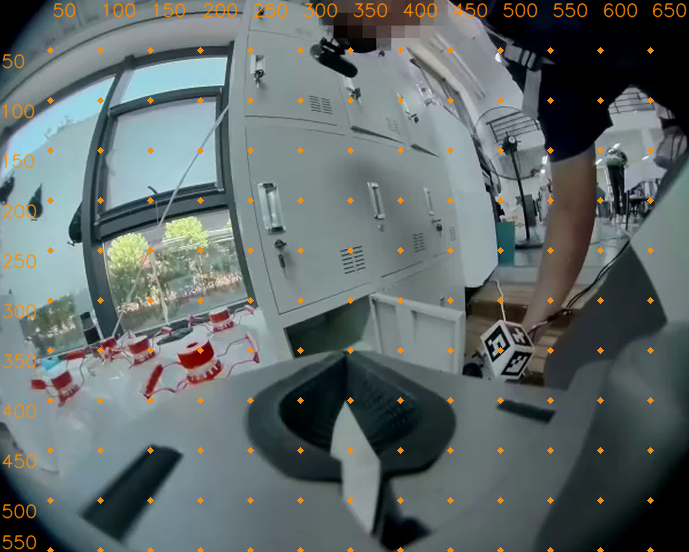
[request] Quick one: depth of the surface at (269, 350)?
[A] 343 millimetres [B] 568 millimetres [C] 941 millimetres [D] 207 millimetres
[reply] [A] 343 millimetres
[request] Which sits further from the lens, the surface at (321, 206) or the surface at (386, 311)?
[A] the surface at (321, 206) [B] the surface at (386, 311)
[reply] [B] the surface at (386, 311)
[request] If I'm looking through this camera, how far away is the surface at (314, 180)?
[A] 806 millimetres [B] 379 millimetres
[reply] [B] 379 millimetres
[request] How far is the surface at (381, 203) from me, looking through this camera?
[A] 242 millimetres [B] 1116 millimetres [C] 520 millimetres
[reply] [C] 520 millimetres
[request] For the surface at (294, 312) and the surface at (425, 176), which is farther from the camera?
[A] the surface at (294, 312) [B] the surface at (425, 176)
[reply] [B] the surface at (425, 176)
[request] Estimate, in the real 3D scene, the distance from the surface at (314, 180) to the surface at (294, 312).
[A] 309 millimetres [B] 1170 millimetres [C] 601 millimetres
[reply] [A] 309 millimetres
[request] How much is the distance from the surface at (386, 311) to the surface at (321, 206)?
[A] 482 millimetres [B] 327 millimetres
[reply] [B] 327 millimetres
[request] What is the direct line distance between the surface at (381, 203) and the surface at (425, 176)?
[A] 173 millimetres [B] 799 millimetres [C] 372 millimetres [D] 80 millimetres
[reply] [C] 372 millimetres
